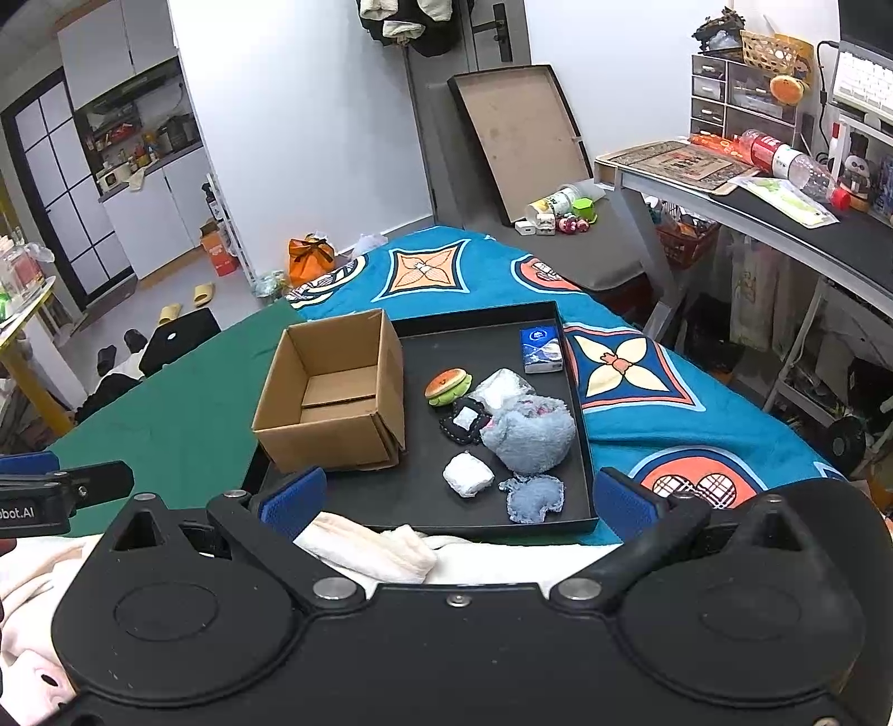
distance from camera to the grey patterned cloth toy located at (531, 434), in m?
Looks like 0.419 m.
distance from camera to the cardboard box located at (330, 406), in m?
Looks like 0.570 m.
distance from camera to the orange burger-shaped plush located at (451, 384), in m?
Looks like 0.521 m.
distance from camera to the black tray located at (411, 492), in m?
Looks like 0.460 m.
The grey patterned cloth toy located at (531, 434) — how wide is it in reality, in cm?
Just about 9.7 cm.
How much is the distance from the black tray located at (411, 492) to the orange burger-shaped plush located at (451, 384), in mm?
It's about 144 mm.
